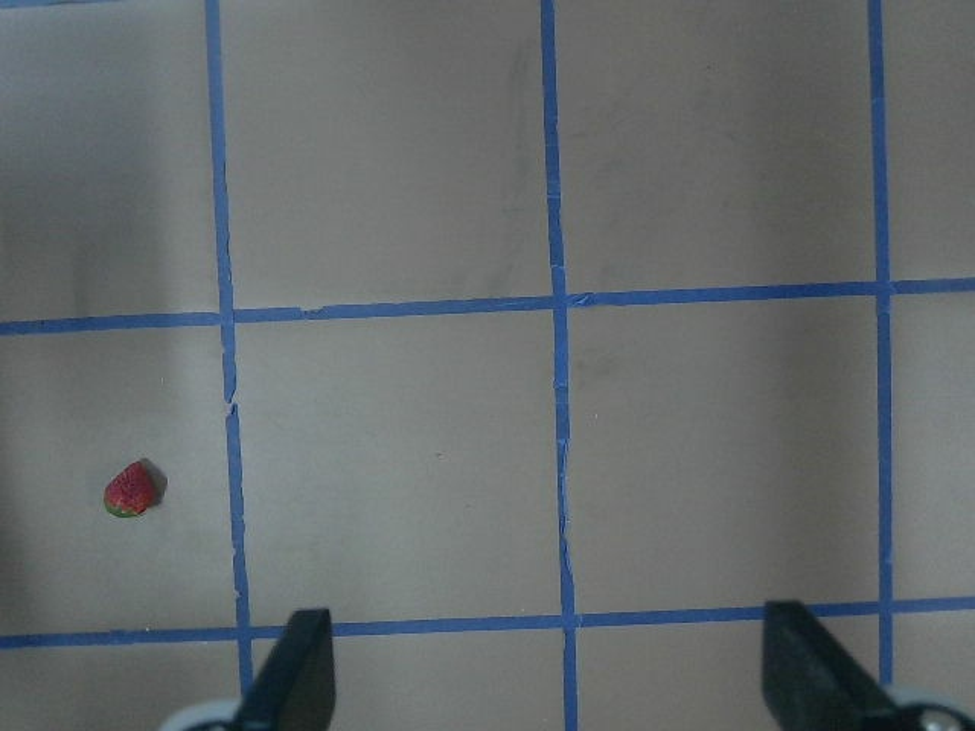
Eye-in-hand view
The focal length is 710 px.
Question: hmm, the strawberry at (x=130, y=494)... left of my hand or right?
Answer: left

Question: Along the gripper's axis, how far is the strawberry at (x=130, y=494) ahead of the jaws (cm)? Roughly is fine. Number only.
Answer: 33

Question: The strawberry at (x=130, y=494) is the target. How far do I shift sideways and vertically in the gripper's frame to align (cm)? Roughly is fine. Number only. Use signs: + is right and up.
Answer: (-27, -7)

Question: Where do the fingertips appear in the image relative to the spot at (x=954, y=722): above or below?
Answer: above

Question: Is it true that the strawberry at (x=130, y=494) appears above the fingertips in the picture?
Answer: yes

